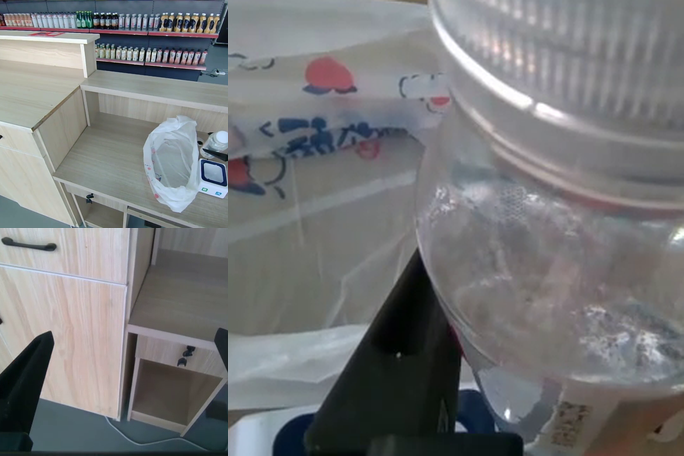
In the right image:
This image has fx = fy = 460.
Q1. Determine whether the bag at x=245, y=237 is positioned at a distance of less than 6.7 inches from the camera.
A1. No

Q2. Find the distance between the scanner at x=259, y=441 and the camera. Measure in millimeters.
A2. Approximately 188 millimeters

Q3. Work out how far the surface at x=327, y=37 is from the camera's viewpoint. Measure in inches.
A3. Approximately 11.0 inches

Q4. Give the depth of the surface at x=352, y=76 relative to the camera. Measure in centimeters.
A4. Approximately 30.4 centimeters

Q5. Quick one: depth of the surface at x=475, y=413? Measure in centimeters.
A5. Approximately 20.8 centimeters

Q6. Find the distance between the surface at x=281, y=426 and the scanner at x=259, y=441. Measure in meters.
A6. Approximately 0.009 meters

